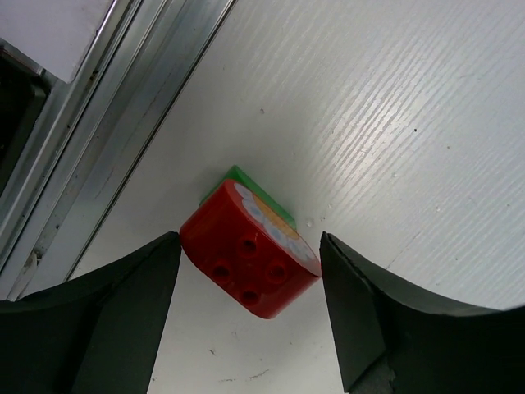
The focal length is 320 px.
What's the camera's distance to the red brick at [246, 271]? The depth is 5.3 in.
What's the camera's distance to the desk at [394, 123]? The depth is 6.7 in.
What's the camera's distance to the metal rail at [123, 98]? The depth is 6.9 in.
